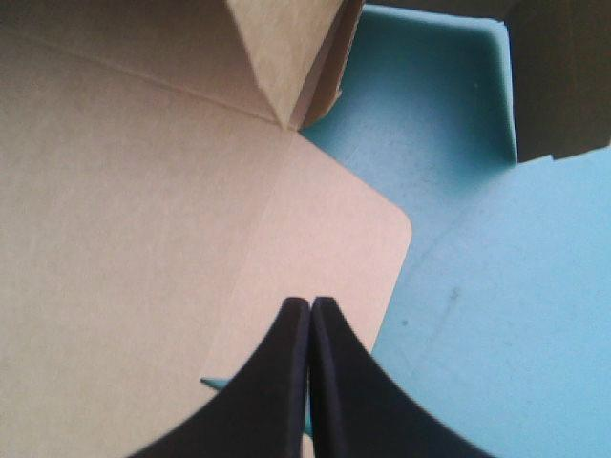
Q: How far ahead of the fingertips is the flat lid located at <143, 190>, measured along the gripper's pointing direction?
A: Something like 8.0 inches.
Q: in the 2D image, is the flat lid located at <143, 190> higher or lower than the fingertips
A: In the 2D image, the flat lid located at <143, 190> appears higher than the fingertips.
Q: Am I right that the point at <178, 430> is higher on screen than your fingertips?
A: No.
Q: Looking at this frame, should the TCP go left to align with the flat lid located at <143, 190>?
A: Yes
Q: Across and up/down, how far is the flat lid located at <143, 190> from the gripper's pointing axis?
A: Move the gripper 4.4 inches to the left and 1.2 inches down.
